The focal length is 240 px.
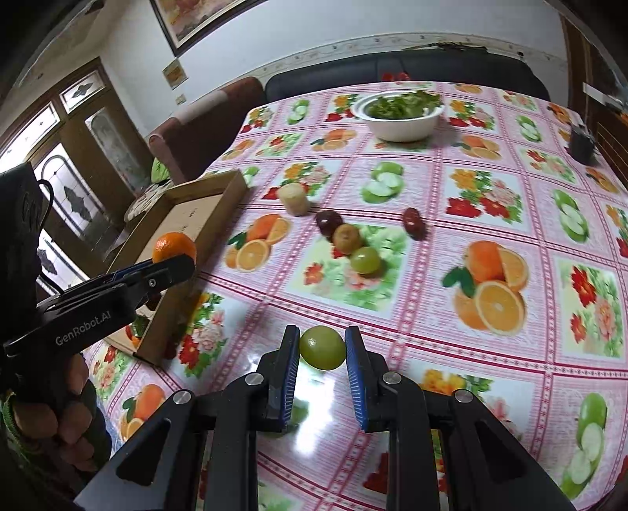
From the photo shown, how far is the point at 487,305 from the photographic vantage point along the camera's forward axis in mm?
151

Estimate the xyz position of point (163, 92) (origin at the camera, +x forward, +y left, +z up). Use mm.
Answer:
(1676, 1715, 1946)

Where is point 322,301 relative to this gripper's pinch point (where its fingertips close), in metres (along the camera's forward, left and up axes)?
(0.070, 0.000, 0.011)

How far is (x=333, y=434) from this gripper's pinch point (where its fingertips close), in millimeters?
69

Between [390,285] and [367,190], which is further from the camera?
[367,190]

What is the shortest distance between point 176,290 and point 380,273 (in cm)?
20.7

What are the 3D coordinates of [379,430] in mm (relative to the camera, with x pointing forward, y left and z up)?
(63, -19, -50)

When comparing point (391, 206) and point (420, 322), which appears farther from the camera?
point (391, 206)

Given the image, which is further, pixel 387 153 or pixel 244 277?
pixel 387 153

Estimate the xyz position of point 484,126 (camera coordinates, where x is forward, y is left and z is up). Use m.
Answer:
(0.295, -0.288, 0.253)

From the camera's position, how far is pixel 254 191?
1.147ft

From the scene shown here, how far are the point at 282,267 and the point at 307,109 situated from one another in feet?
1.375

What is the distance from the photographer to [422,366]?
0.143 metres

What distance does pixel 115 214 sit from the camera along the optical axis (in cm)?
218.6

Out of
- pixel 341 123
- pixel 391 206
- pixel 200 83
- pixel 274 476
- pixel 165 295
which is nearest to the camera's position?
pixel 274 476

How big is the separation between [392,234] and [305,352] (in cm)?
15.2

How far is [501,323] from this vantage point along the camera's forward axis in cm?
13.9

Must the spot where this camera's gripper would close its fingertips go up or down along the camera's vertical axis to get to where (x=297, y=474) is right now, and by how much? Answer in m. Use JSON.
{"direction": "down", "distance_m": 0.096}

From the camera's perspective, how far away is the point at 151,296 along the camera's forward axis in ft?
0.404

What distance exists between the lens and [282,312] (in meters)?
0.204

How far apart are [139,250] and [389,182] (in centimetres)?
42.1

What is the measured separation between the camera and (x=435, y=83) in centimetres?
35.6

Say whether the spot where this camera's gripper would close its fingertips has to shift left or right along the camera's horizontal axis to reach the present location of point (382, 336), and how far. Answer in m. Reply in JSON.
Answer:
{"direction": "right", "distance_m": 0.043}

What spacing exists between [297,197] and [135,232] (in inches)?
12.59

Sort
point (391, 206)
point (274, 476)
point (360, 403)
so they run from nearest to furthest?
1. point (360, 403)
2. point (274, 476)
3. point (391, 206)

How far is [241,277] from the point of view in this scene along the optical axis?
244 mm

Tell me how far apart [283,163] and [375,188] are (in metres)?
0.188
